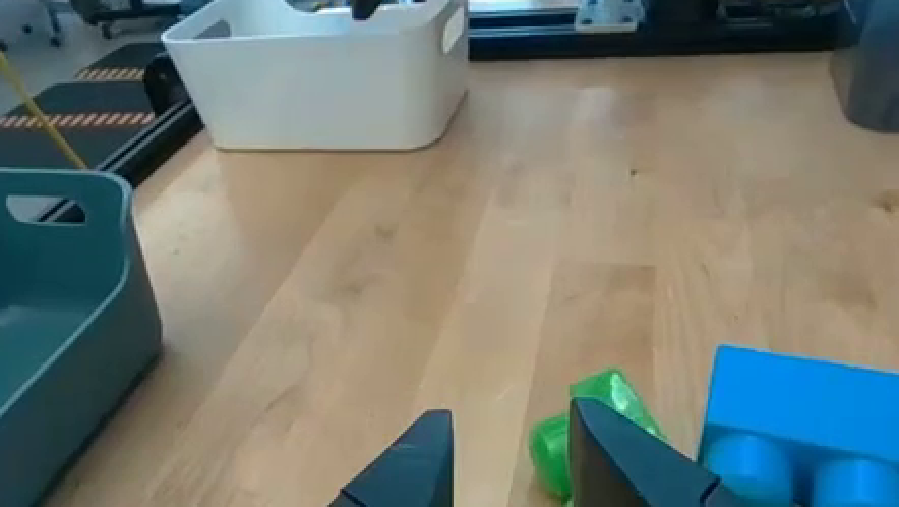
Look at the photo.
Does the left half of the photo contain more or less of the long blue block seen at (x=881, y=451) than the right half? Less.
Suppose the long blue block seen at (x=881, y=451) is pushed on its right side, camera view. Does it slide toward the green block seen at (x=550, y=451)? Yes.
